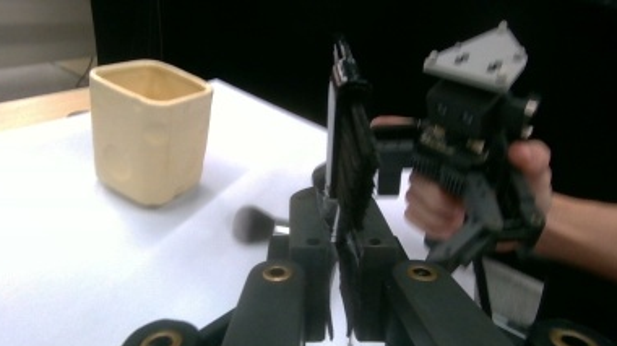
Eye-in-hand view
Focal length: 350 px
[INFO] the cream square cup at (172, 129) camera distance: 29.0 cm
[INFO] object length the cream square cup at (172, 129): 13.8 cm
